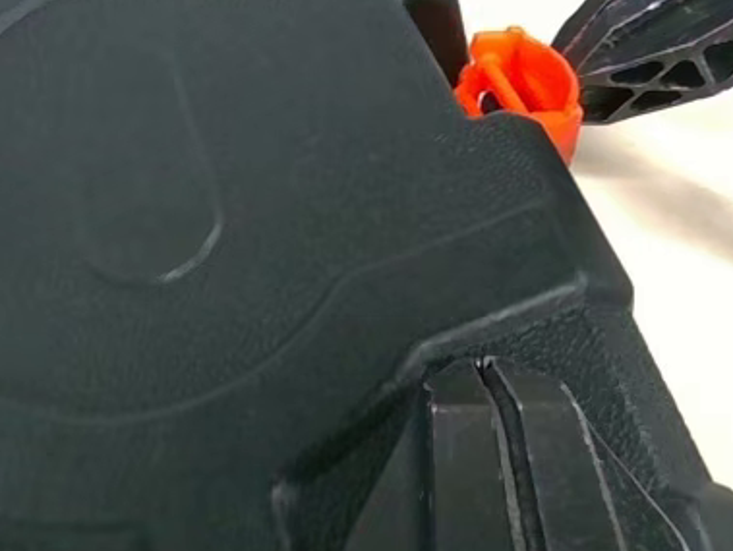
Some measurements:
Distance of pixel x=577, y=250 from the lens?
Its depth is about 111 millimeters.

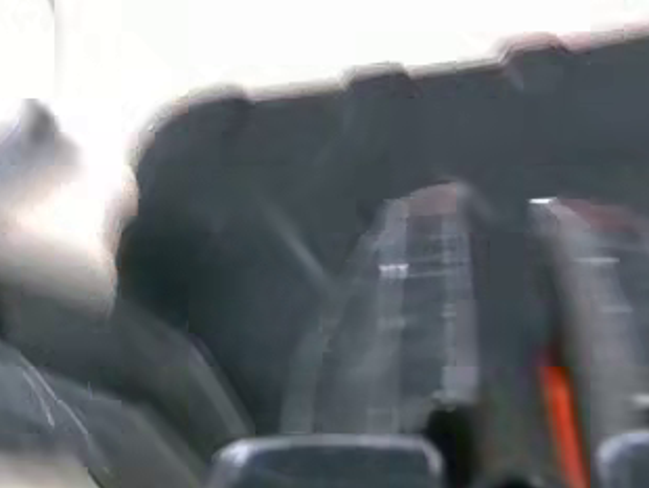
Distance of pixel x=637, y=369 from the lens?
Its depth is about 63 millimeters.

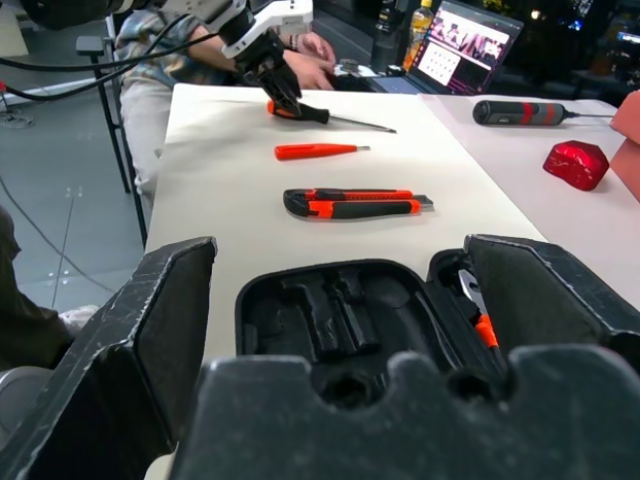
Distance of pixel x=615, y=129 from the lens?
Its depth is about 514 millimeters.

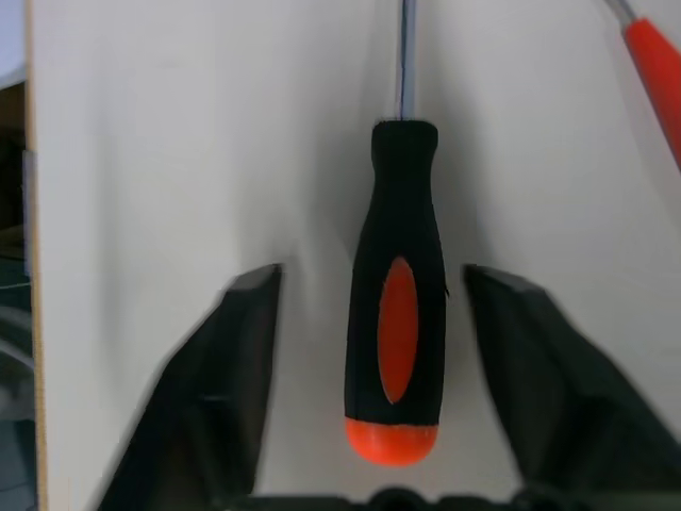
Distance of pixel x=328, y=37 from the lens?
Its depth is about 124 millimeters.

